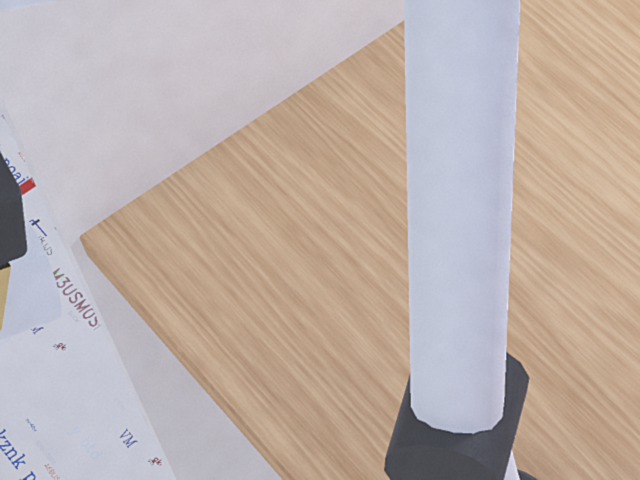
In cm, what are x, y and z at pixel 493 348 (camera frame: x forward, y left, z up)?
(149.2, -10.5, -6.6)

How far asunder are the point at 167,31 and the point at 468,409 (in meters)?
0.502

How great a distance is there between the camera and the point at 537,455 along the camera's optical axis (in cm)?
177.0

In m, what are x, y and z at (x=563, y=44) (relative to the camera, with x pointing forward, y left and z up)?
(2.007, -0.198, 0.159)

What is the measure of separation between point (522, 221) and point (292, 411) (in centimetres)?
23.6

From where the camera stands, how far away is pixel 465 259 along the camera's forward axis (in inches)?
55.29

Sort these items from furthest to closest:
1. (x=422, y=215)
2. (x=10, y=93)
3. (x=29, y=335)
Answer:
(x=29, y=335), (x=10, y=93), (x=422, y=215)

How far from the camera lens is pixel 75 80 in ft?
6.166

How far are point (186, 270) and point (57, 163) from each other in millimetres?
131

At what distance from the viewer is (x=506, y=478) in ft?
5.338

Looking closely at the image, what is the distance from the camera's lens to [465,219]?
1373mm

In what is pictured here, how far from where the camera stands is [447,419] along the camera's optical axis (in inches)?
60.87

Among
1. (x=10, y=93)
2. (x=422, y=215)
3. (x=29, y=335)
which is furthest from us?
(x=29, y=335)

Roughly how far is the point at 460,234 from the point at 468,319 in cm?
8.7

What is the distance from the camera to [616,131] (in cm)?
194.0

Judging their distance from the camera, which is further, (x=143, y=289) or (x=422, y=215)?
(x=143, y=289)

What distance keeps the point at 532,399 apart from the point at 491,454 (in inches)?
9.61

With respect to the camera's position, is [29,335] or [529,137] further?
[29,335]

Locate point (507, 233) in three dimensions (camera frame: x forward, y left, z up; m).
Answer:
(1.412, -0.107, 0.004)

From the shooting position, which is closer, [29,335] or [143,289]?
[143,289]

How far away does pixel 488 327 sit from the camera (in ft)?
4.823

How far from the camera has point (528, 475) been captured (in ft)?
5.651

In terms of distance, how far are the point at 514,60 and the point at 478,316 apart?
0.710 feet
